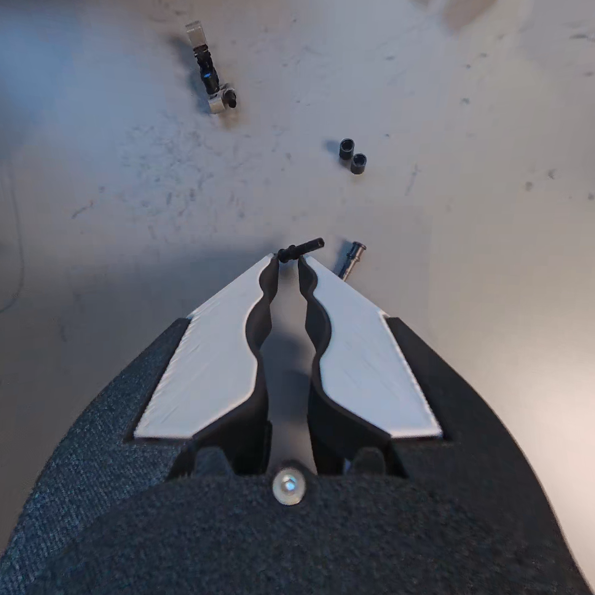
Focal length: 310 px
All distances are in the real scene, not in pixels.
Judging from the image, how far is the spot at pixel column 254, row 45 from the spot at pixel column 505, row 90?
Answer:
The spot at pixel column 254, row 45 and the spot at pixel column 505, row 90 are 0.14m apart.
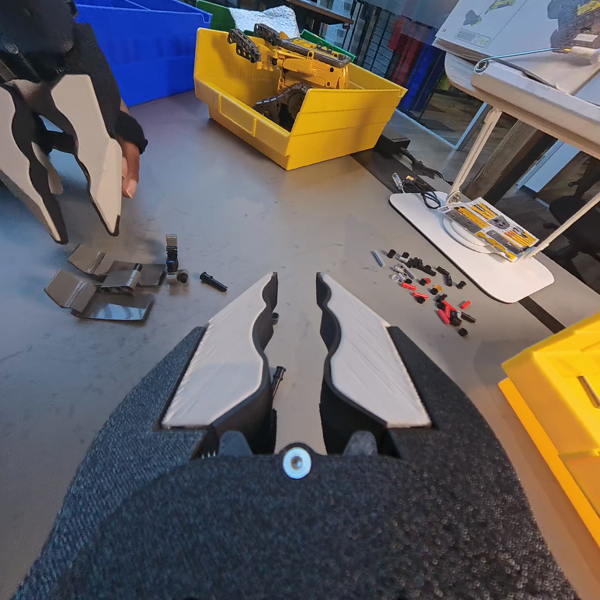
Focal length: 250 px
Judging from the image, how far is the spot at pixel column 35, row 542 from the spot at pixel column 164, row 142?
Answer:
The spot at pixel column 35, row 542 and the spot at pixel column 164, row 142 are 0.40m apart.
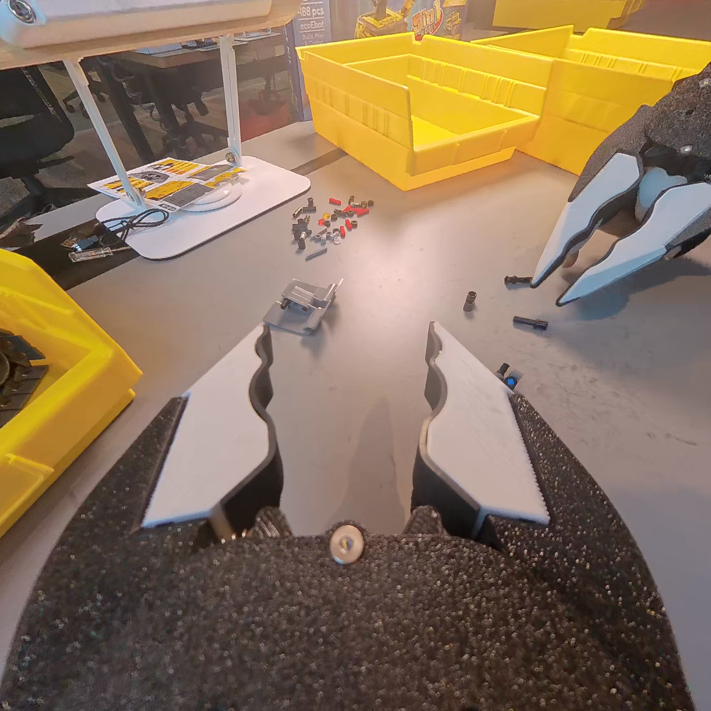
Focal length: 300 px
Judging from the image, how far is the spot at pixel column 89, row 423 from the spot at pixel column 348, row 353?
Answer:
The spot at pixel column 89, row 423 and the spot at pixel column 348, row 353 are 0.16m apart.
